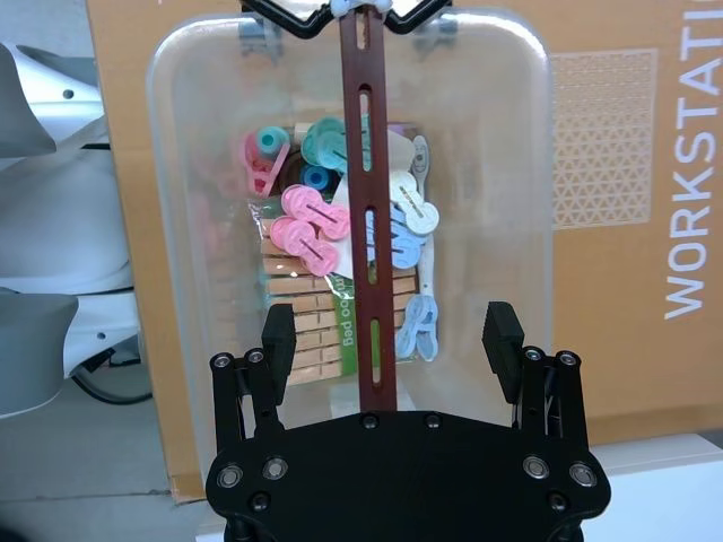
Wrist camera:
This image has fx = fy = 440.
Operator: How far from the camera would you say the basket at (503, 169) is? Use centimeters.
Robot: 25.4
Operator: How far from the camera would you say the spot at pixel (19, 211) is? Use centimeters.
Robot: 46.1
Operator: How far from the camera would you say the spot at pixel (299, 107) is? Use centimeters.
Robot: 33.1
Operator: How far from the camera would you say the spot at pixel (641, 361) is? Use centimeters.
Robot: 43.0
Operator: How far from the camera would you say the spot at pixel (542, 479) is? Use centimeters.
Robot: 10.7
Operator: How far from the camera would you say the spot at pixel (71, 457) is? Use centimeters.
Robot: 91.1
